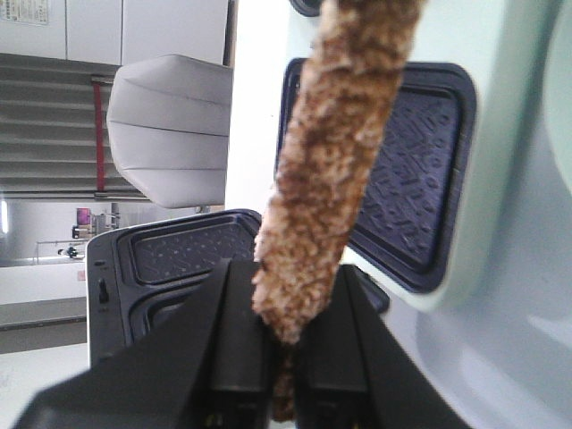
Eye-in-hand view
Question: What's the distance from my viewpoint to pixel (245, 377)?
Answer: 7.7 centimeters

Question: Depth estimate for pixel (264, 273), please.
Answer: 9.0 centimeters

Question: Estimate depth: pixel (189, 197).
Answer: 145.9 centimeters

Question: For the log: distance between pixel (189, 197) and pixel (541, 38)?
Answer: 130.7 centimeters

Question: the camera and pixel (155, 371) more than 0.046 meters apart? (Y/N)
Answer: Y

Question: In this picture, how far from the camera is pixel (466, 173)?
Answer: 24.0 centimeters

